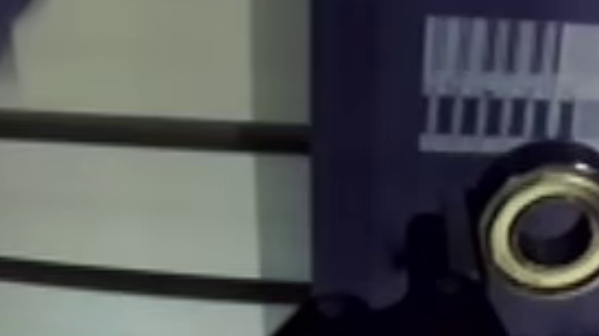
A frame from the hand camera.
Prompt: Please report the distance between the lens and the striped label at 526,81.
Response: Approx. 198 millimeters.

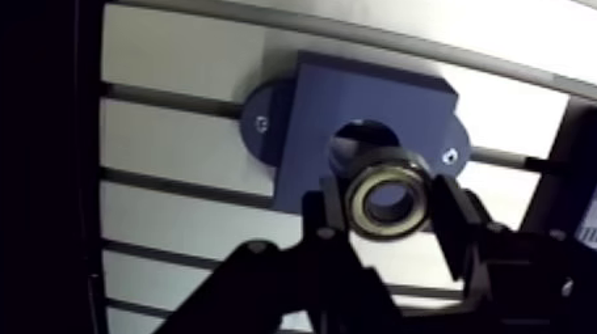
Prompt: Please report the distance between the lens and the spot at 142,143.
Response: Approx. 260 millimeters.

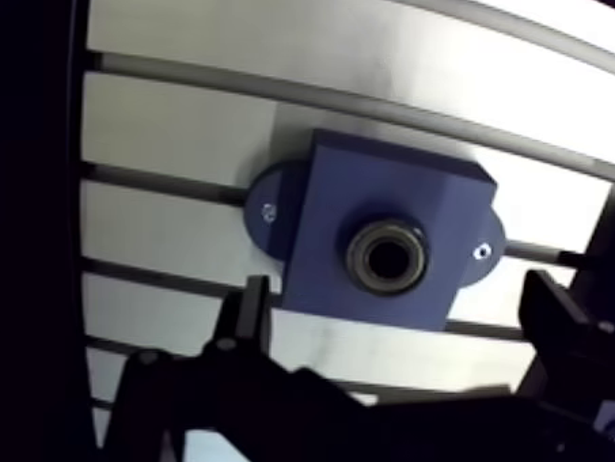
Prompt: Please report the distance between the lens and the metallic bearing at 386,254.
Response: Approx. 207 millimeters.

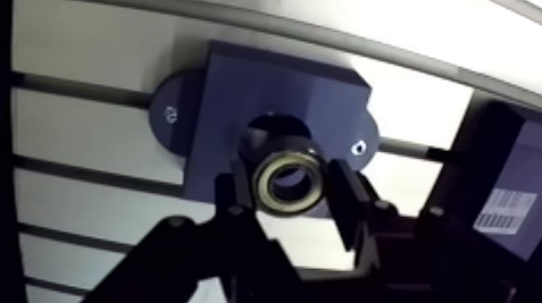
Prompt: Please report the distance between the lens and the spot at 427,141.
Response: Approx. 243 millimeters.

